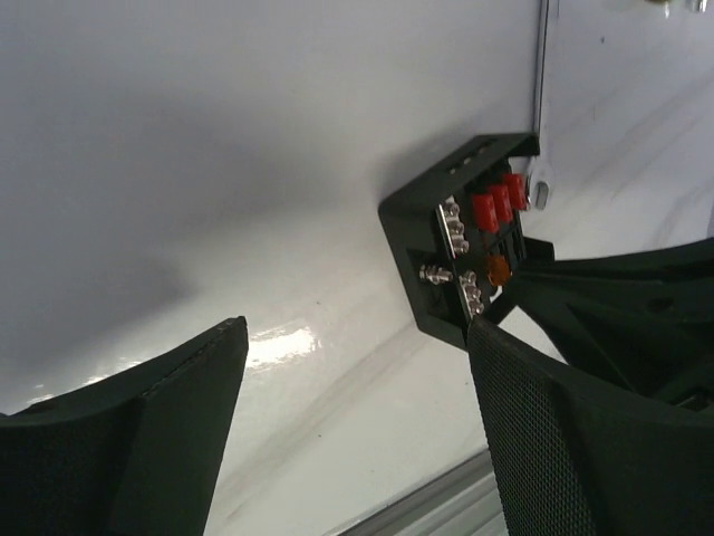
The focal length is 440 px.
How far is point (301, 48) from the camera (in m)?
0.168
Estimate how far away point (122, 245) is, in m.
0.144
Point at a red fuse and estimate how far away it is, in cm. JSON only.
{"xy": [484, 207], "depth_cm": 20.9}
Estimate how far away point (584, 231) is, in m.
0.345
